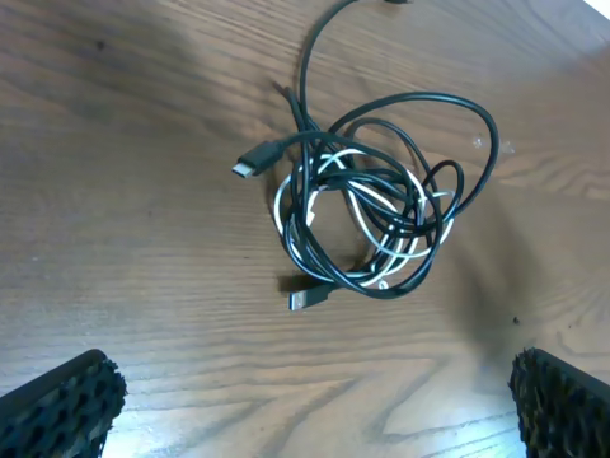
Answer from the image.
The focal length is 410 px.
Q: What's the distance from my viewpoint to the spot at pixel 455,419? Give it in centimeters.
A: It's about 38.0 centimeters away.
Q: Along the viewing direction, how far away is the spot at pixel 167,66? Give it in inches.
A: That's 10.7 inches.
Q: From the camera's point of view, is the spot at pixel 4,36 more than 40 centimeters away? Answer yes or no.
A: no
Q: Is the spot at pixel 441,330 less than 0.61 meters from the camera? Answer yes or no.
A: yes
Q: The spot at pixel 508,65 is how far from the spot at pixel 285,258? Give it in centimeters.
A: Close to 42.1 centimeters.
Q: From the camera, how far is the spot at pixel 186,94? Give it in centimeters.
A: That's 27.8 centimeters.
